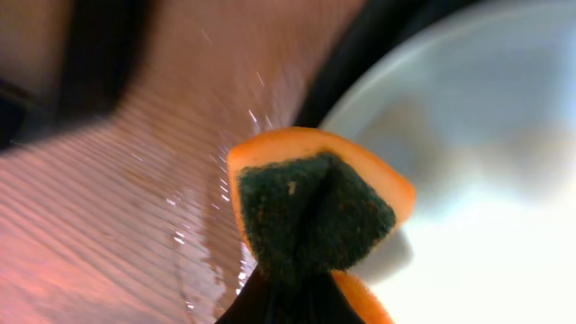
Which object has the greater depth, the glistening table seen at (126, 207) or the surface at (117, 52)? Answer in JSON.
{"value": "glistening table seen at (126, 207)"}
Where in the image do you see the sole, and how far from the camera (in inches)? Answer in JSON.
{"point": null, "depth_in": null}
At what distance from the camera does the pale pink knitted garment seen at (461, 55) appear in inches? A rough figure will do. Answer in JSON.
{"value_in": null}
